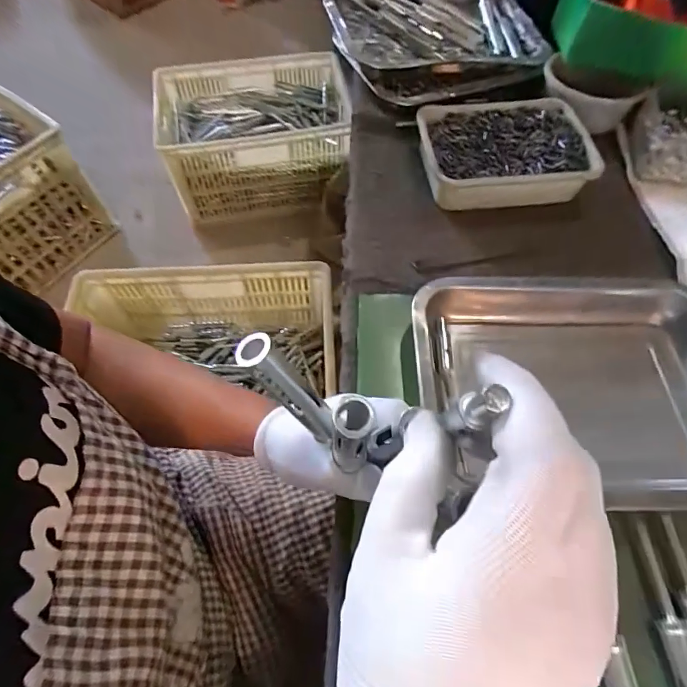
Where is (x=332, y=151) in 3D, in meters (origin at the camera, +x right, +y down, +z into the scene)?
(-0.026, -0.454, 1.021)

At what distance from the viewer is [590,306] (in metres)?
0.38

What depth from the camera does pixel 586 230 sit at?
0.46 meters

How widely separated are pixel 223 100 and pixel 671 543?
1.18m

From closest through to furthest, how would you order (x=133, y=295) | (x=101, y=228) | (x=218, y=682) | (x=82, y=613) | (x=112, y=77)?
(x=82, y=613) → (x=218, y=682) → (x=133, y=295) → (x=101, y=228) → (x=112, y=77)

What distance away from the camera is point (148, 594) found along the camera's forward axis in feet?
0.72

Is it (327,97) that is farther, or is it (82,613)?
(327,97)

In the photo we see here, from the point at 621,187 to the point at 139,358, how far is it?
505mm

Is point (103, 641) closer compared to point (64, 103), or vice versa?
point (103, 641)

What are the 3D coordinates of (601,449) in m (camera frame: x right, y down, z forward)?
(0.198, 0.081, 0.332)

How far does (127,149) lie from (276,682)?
1.39 metres

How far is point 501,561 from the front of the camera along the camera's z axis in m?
0.12

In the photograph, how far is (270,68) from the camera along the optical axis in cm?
103.0

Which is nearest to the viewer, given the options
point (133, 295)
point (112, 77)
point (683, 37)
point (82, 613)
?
point (82, 613)

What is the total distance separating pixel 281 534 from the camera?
42.3 cm

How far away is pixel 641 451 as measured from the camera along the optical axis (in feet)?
1.08

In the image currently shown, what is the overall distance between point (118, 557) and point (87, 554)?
15mm

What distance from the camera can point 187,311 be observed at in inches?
34.65

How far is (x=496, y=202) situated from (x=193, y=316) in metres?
0.66

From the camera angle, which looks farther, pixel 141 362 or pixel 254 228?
pixel 254 228

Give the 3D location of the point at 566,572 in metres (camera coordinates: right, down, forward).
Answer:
(0.059, 0.061, 0.114)

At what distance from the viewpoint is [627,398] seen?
349 millimetres

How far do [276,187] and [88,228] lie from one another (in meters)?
0.47
